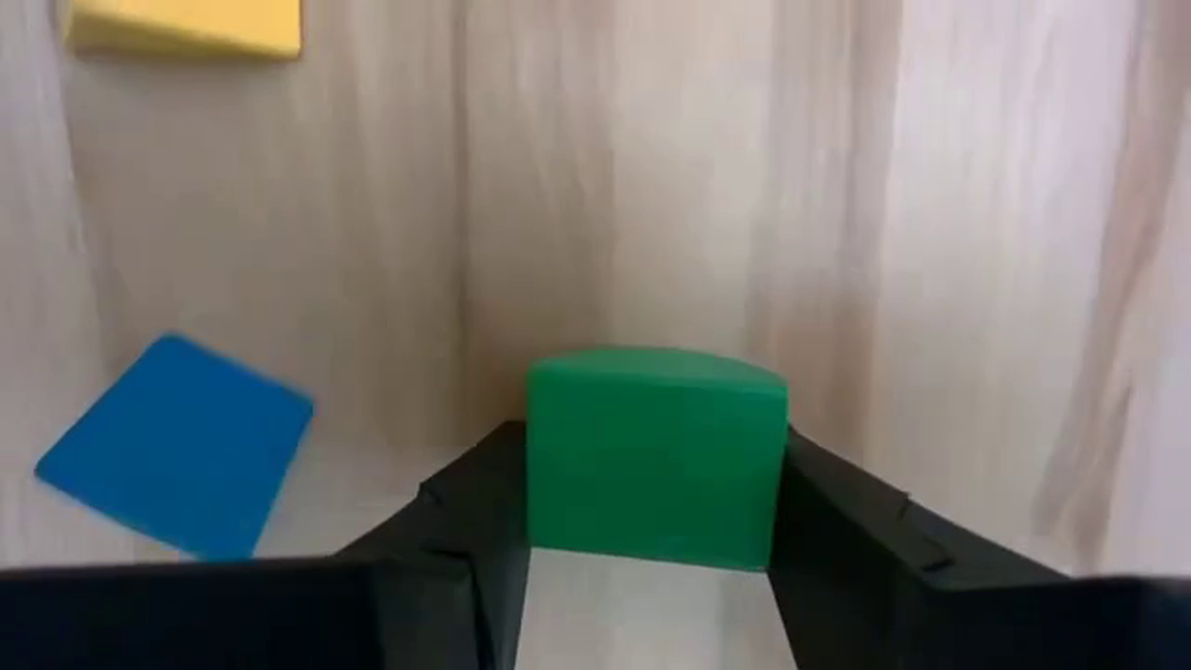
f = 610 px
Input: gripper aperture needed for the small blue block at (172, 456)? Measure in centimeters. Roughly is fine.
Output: Approximately 3 cm.
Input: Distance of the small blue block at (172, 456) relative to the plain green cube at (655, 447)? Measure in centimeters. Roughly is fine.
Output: Approximately 8 cm.
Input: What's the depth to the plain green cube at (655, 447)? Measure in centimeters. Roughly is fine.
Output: Approximately 8 cm.
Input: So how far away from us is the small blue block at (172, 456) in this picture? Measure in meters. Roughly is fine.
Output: Approximately 0.10 m.
